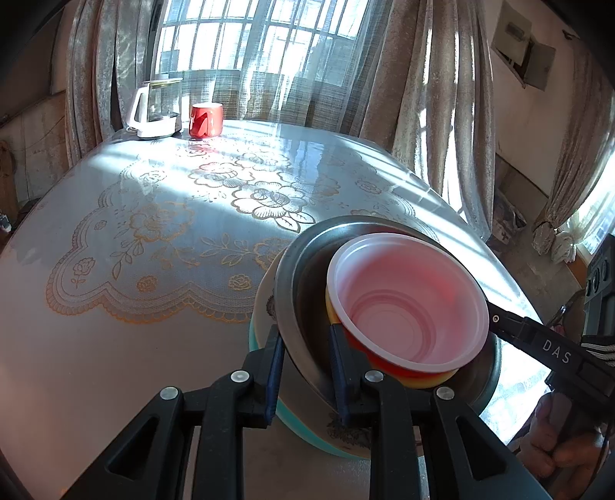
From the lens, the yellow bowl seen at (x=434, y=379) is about 10.9 centimeters away.
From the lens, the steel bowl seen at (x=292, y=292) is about 13.3 centimeters away.
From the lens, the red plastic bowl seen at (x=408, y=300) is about 18.4 centimeters away.
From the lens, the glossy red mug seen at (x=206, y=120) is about 44.5 centimeters away.
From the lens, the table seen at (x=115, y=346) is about 13.8 centimeters away.
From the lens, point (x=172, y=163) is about 36.6 centimeters away.
